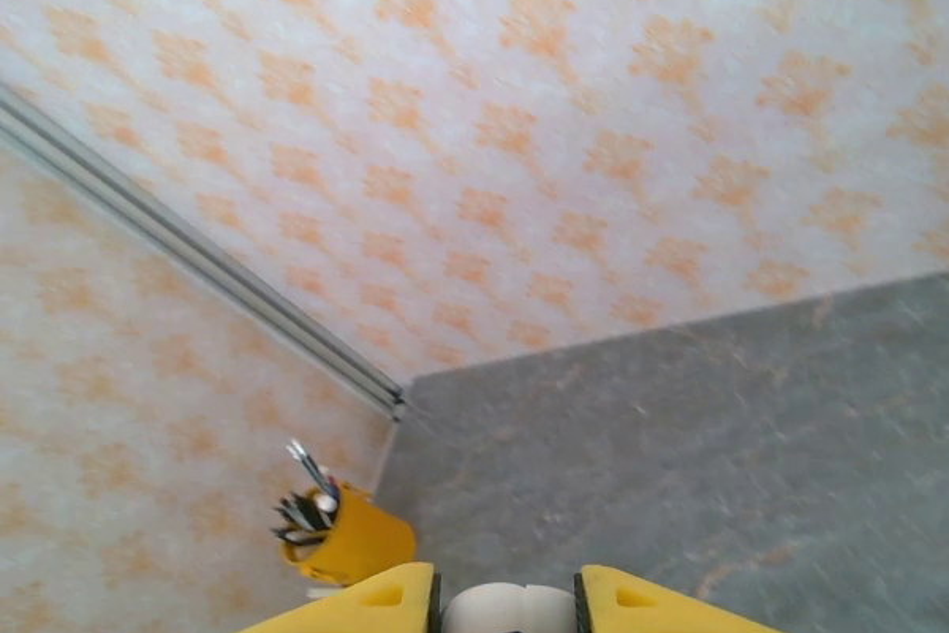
required TCP move to reach the white earbud near (x=503, y=630) - 0.2 cm to the left / 0.1 cm down / 0.5 cm back
